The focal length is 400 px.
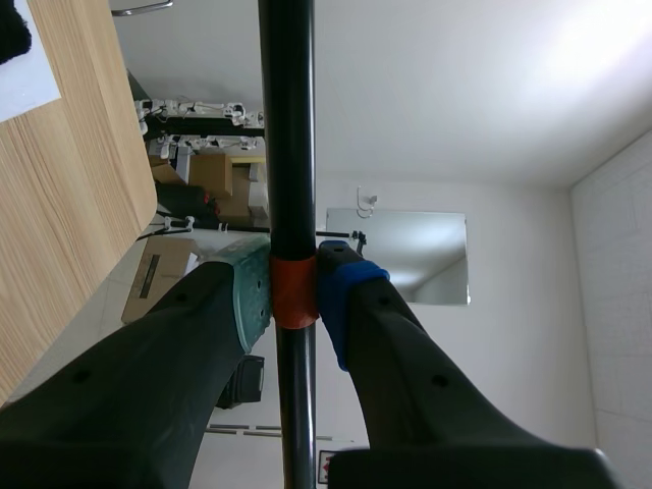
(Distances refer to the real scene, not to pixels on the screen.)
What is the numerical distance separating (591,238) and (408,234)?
3.661ft

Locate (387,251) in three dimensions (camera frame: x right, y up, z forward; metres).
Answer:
(0.358, -0.057, 2.601)

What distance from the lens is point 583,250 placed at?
2.493 metres

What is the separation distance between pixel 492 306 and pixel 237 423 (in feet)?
5.405

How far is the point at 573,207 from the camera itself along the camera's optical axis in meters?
2.633

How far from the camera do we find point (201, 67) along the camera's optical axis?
185.7cm

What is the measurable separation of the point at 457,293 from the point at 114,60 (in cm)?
234.4

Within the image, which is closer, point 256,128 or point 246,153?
point 256,128

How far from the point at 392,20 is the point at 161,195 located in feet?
4.868

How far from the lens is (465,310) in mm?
2446

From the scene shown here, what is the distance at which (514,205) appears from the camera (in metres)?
2.650

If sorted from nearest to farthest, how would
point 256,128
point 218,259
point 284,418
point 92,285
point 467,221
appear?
point 218,259 → point 284,418 → point 92,285 → point 256,128 → point 467,221

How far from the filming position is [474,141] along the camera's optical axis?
7.401ft

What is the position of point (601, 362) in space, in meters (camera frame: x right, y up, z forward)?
(1.544, -0.688, 2.258)

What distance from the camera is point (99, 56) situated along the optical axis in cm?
48.9

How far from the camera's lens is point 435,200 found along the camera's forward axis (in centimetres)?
266.2

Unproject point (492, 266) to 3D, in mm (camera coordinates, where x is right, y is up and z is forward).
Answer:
(1015, -153, 2523)

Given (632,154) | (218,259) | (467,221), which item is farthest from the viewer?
(467,221)

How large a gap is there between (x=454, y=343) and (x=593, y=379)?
2.708 ft

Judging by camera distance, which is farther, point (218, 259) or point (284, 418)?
point (284, 418)

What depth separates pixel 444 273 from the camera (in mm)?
2562

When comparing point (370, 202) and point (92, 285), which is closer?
point (92, 285)

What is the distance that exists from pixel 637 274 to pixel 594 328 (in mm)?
438
